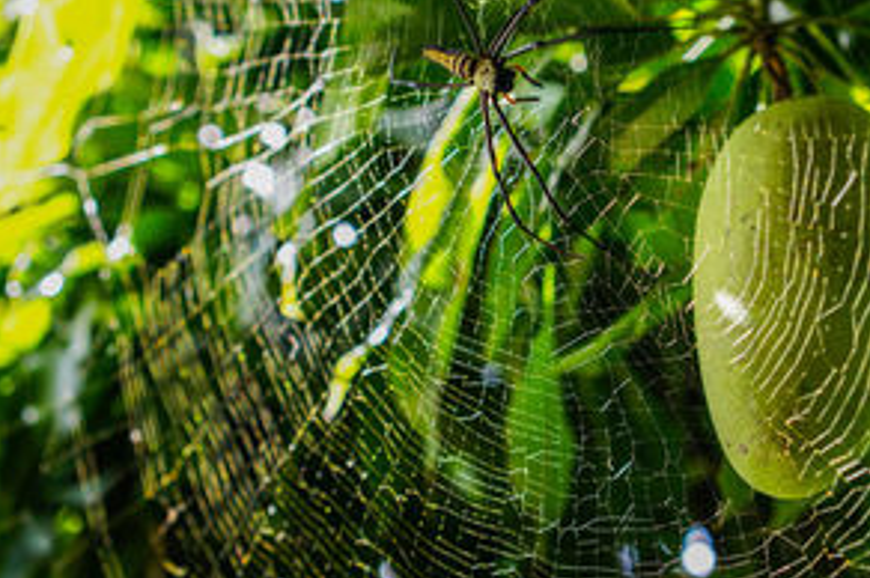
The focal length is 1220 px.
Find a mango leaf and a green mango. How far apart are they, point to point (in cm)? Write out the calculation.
Mango leaf: pixel (540, 427), depth: about 44.4 cm
Green mango: pixel (805, 290), depth: about 33.2 cm
Difference across the image: about 9.5 cm
Depth difference = 44.4 - 33.2 = 11.2 cm
Total distance = sqrt(difference across the image^2 + depth difference^2) = sqrt(9.5^2 + 11.2^2) = 14.7 cm
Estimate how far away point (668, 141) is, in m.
0.423
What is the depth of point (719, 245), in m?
0.334
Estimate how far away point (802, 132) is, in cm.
33.2
